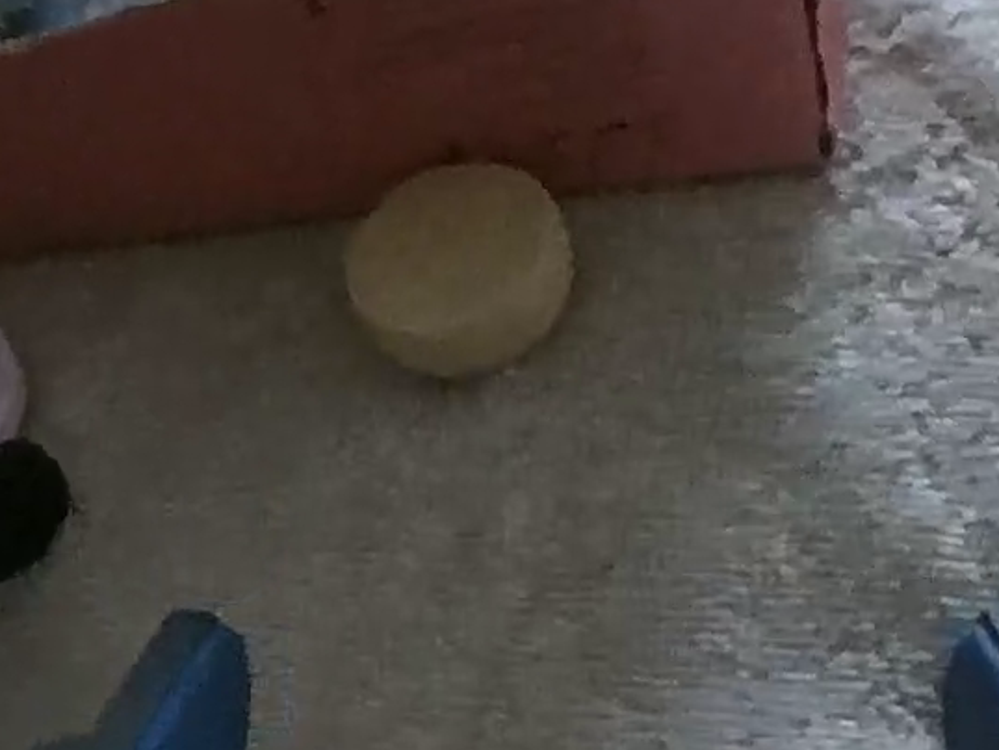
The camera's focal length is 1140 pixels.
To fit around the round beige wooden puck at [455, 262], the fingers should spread 3 centimetres.
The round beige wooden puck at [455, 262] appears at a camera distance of 15 centimetres.
